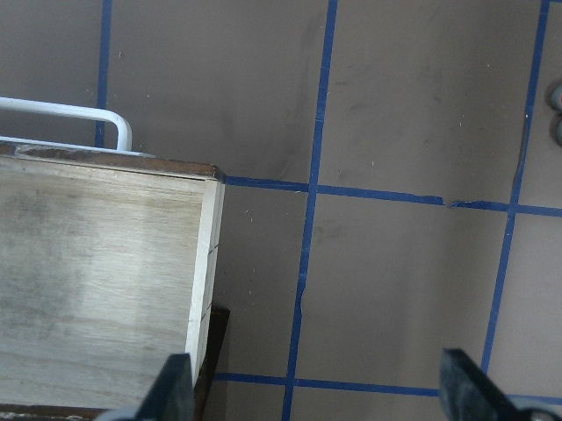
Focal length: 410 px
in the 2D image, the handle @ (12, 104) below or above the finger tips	above
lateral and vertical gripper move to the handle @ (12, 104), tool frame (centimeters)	22.0 left, then 12.4 up
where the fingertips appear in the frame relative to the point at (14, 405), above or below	above
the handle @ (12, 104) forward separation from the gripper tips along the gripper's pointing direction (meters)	0.161
